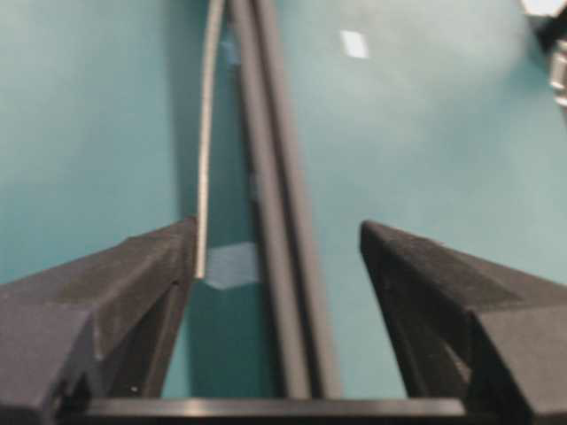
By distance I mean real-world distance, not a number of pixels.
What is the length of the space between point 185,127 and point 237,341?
4.04 inches

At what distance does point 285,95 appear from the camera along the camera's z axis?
0.797 ft

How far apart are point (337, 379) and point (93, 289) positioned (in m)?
0.127

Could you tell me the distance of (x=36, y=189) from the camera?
0.232 metres

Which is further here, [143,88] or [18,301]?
[143,88]

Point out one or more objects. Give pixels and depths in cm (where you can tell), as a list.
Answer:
- dark rail (278, 195): 22.4 cm
- wire (205, 134)

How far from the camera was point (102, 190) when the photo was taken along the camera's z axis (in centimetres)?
24.0

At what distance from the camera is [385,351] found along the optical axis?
0.244m

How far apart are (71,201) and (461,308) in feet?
0.585

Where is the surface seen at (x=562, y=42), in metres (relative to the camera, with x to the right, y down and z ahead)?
(0.179, -0.104, 0.348)

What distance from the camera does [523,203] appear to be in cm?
30.3

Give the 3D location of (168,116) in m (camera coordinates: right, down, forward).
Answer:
(-0.050, -0.043, 0.265)

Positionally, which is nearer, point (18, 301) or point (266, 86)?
point (18, 301)

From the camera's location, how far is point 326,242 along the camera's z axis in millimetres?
259

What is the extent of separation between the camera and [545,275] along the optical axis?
11.26 inches

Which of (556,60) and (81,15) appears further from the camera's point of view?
(556,60)

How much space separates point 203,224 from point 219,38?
0.108 metres

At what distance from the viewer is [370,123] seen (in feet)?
0.979
